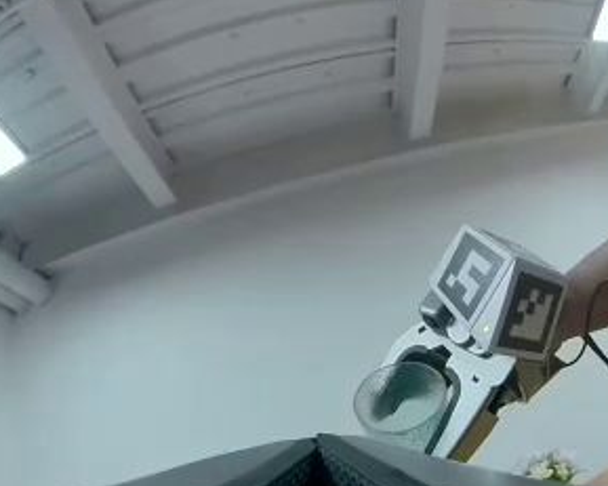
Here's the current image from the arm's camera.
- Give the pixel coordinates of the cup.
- (402, 398)
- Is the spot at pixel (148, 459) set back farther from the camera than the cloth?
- No cloth in view, so I can't say.
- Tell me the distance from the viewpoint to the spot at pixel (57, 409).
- About 1.5 m
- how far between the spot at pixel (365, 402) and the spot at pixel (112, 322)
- About 1.9 m
